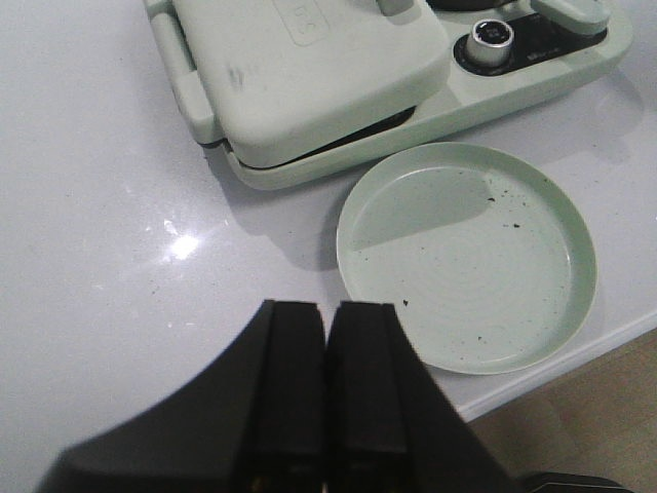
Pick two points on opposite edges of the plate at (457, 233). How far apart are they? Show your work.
True size ≈ 18.6 cm
Edge pixels: (370, 169), (567, 339)
Size in the image = sqrt((567 - 370)^2 + (339 - 169)^2) = 260 px
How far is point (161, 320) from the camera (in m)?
0.369
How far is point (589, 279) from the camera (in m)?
0.364
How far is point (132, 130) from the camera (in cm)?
45.4
